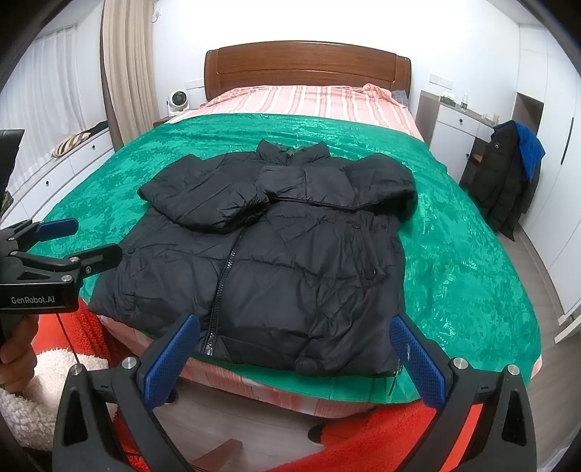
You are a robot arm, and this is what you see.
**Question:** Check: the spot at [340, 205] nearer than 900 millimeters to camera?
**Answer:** Yes

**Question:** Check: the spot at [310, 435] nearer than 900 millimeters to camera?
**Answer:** Yes

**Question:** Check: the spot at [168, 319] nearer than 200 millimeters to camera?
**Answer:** No

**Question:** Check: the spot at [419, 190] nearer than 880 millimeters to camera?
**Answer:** Yes

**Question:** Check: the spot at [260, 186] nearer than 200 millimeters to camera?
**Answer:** No

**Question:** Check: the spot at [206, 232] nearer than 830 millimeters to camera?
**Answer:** Yes

